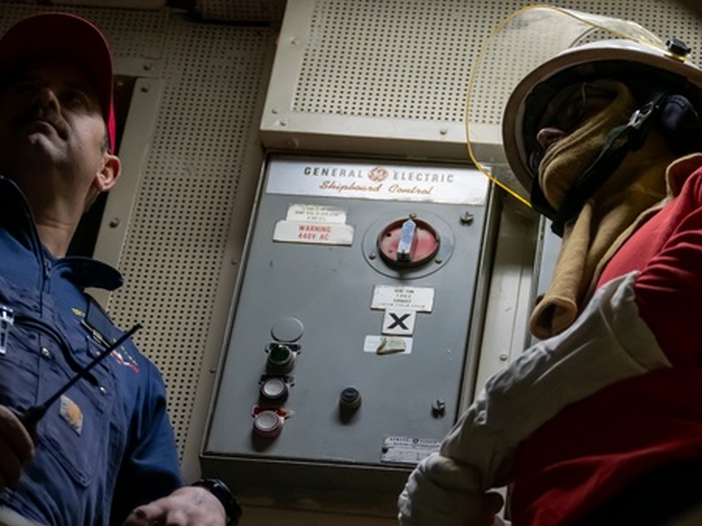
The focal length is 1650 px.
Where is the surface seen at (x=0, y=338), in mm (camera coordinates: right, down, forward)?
(-801, 172, 3767)

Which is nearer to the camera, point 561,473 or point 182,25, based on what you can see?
point 561,473

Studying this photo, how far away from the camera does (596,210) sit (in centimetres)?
409

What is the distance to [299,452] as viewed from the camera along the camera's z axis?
15.2 feet

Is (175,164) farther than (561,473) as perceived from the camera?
Yes

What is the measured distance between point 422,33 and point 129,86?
1052mm

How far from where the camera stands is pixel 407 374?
475cm

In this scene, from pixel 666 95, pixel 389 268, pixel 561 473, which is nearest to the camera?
pixel 561 473

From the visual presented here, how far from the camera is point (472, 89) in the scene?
5.18m

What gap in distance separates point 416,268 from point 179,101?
1.19 meters

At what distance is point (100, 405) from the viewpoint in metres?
3.91

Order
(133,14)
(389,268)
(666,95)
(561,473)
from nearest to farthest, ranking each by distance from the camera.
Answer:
(561,473), (666,95), (389,268), (133,14)

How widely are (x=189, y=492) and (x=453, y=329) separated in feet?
4.00

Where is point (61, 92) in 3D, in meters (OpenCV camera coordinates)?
(-0.84, -0.49, 4.76)

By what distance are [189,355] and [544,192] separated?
1.38 meters

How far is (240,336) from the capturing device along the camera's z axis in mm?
4889

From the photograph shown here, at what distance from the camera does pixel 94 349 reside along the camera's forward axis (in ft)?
13.6

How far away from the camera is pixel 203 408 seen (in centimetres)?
493

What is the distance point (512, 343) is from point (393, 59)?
1155mm

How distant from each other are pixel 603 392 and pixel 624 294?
20 cm

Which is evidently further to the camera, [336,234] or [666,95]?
[336,234]

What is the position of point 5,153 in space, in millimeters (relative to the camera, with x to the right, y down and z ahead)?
(-961, -305, 4564)

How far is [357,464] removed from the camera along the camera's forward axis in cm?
456
